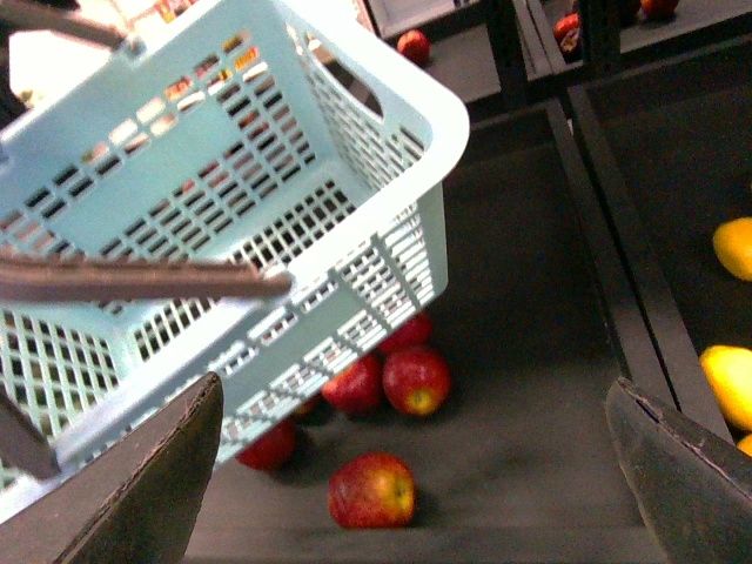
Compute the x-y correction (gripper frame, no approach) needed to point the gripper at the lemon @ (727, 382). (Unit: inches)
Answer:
It's 11.9 inches right and 8.2 inches down.
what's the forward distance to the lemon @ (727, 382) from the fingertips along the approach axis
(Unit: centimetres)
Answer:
Still 24.0 centimetres.
